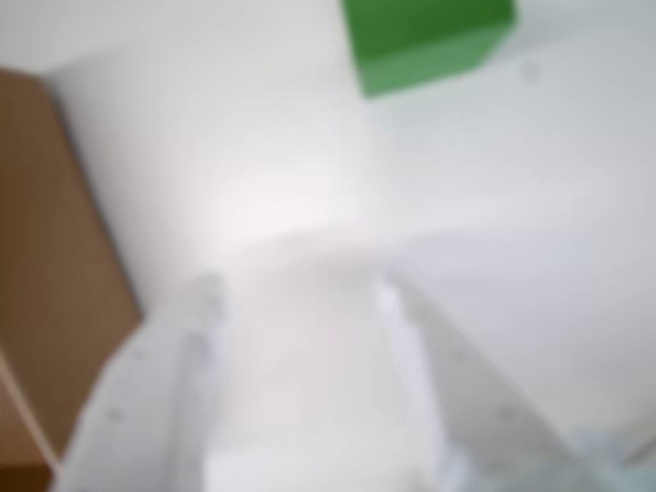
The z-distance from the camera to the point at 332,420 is 31 centimetres.
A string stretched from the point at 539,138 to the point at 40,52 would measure 16 centimetres.
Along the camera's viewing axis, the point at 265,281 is 30 centimetres out.
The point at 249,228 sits 29 centimetres from the camera.
